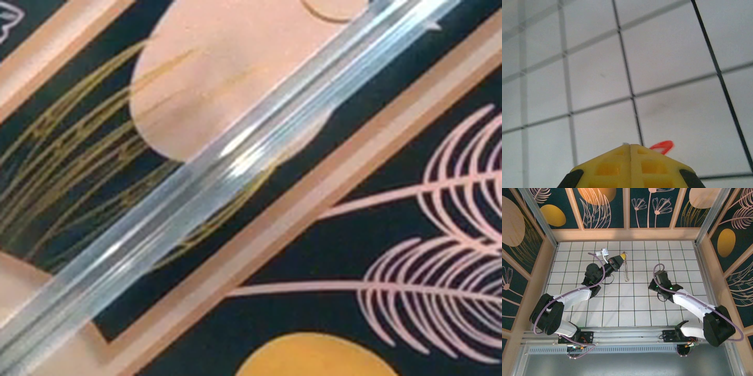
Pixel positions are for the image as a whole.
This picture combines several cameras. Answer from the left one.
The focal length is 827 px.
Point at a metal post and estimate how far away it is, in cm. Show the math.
Position in the image: (290, 100)
Edge pixels: (301, 66), (337, 108)
Span in pixels = sqrt((337 - 301)**2 + (108 - 66)**2) = 55 px
True span ~ 5.2 cm
Distance from the camera = focal length * true span / span in pixels = 827 * 5.2 / 55 = 78.2 cm
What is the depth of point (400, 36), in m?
0.786
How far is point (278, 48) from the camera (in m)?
0.747
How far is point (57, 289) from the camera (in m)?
0.826
